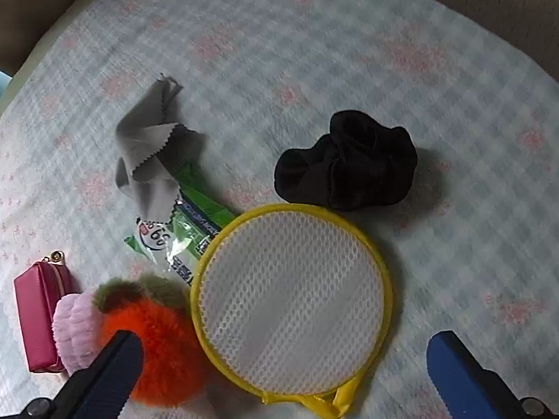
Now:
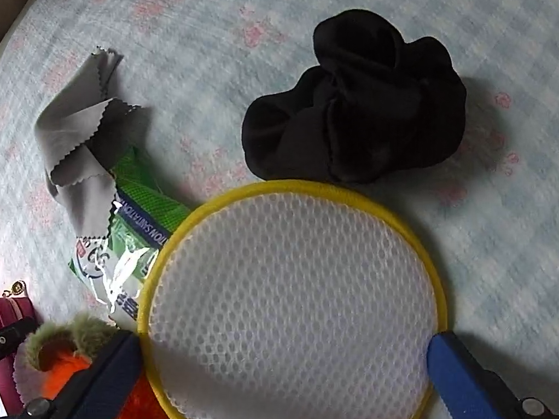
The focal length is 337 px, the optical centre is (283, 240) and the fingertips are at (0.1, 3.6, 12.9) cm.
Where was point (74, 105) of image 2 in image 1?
[143, 119]
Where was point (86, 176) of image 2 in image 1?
[156, 179]
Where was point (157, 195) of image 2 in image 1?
[208, 200]
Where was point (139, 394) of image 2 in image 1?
[183, 329]
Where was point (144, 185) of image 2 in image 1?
[198, 191]
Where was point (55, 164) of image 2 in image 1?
[136, 166]
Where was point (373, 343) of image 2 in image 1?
[339, 312]
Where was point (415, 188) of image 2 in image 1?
[377, 216]
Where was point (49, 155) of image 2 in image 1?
[130, 157]
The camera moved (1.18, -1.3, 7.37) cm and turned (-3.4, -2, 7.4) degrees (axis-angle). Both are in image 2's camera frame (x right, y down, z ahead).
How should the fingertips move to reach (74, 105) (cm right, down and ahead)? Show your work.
In image 1: (143, 119)
Lens distortion: too large to triangulate
Depth by eye ≈ 16.3 cm
Right of the camera ≈ -12.7 cm
Down from the camera ≈ -8.2 cm
Offset = (right, down, depth) - fingertips = (-12.7, -8.2, 16.3) - (0.1, 3.6, 12.9) = (-12.8, -11.8, 3.4) cm
Would the fingertips close on that exact spot? no
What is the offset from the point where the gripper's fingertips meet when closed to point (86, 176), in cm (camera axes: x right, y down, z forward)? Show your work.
In image 1: (156, 179)
Lens distortion: too large to triangulate
Depth by eye ≈ 14.1 cm
Right of the camera ≈ -9.5 cm
Down from the camera ≈ -3.1 cm
Offset = (right, down, depth) - fingertips = (-9.5, -3.1, 14.1) - (0.1, 3.6, 12.9) = (-9.6, -6.7, 1.2) cm
Would the fingertips close on that exact spot? no
